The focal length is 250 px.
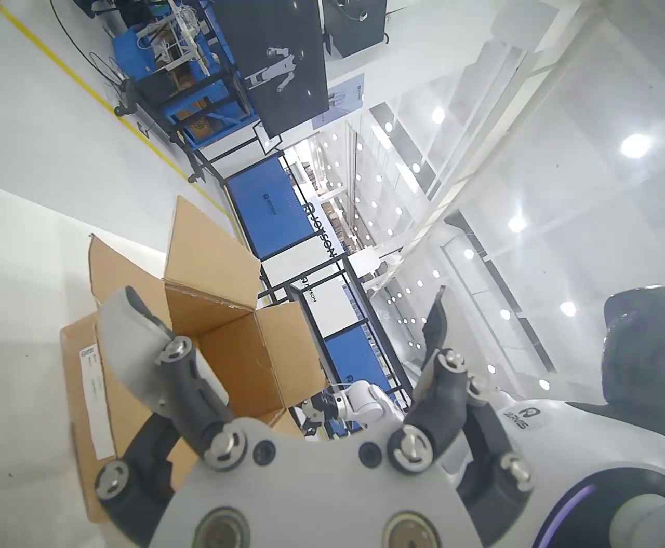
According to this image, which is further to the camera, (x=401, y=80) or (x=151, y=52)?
(x=401, y=80)

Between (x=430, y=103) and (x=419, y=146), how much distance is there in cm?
78.6

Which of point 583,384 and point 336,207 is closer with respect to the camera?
point 583,384

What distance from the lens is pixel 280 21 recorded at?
72.87 inches

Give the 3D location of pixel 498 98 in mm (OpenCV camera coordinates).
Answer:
(2910, -2897, 3762)

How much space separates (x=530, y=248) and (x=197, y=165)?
549.5 cm

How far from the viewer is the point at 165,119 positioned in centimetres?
230.4

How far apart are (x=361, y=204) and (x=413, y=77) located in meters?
3.108

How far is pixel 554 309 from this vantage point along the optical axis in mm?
4194

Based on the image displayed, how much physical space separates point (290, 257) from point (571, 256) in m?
4.470

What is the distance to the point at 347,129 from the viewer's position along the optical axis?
17.528 ft

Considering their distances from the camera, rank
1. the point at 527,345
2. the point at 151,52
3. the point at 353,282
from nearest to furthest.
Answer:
the point at 353,282
the point at 151,52
the point at 527,345

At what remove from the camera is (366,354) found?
3.235 meters

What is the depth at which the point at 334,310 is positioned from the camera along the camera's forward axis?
342.9 centimetres

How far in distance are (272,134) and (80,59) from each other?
1748 mm

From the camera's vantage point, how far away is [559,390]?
4352 mm

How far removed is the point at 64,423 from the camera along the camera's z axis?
26.6 centimetres

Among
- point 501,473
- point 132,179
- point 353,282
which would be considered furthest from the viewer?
point 132,179

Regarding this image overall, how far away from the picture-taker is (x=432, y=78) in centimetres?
381.2

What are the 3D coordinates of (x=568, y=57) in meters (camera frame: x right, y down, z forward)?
(3.579, -3.166, 3.053)

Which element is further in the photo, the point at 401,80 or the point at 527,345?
the point at 527,345

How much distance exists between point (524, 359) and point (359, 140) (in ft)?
19.445

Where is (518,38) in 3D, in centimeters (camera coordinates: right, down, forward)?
(262.3, -314.0, 287.3)
